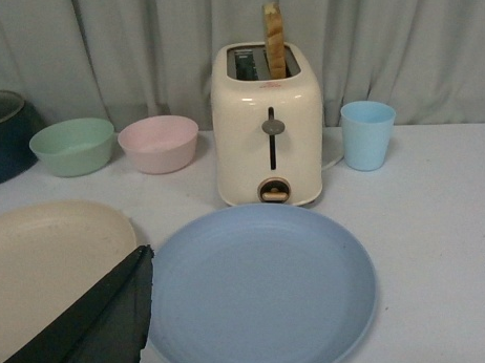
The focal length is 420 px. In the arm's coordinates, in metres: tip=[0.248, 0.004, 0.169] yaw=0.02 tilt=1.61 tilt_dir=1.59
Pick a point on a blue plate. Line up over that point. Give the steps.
Blue plate: at (262, 294)
Spot straight below the gripper: below the picture
Error right in the picture ≈ -0.025 m
Error up in the picture ≈ 0.224 m
Picture right, in the arm's axes = (cos(yaw), sin(yaw)) = (cos(0.02), sin(0.02)) = (1.000, 0.020)
Picture up, in the arm's axes = (-sin(yaw), cos(yaw)) = (-0.020, 1.000)
Move = error right × picture right + error up × picture up = -0.025 × (1.000, 0.020) + 0.224 × (-0.020, 1.000) = (-0.029, 0.224) m
New position = tip + move = (0.248, 0.004) + (-0.029, 0.224) = (0.219, 0.228) m
Distance to move = √((-0.029)² + 0.224²) = 0.226 m
Lined up before the move (within 0.02 m)? 0.226 ≥ 0.02, so no
